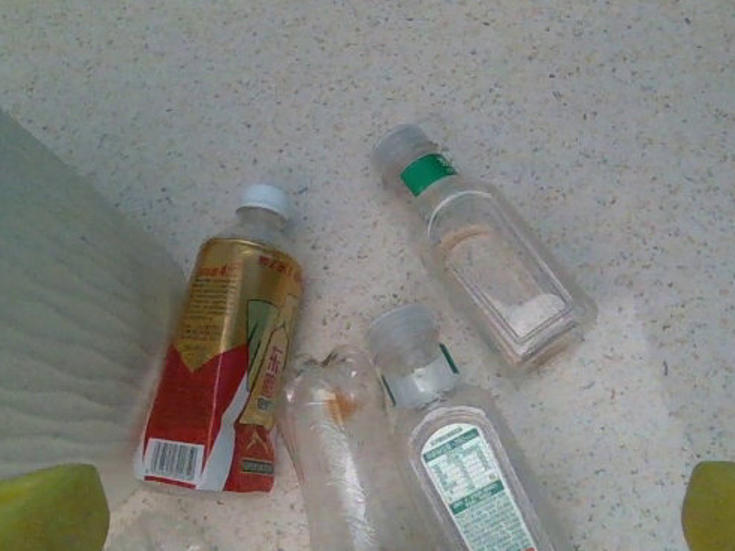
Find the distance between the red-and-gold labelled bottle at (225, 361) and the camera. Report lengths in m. About 0.306 metres from the camera.
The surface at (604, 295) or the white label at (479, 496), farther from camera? The surface at (604, 295), by depth.
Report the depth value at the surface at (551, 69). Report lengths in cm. Depth: 39.9 centimetres.
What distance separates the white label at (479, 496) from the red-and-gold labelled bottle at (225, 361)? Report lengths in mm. About 143 millimetres.
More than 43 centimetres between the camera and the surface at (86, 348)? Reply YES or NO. NO.
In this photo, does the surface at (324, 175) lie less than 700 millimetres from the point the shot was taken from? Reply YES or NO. YES.
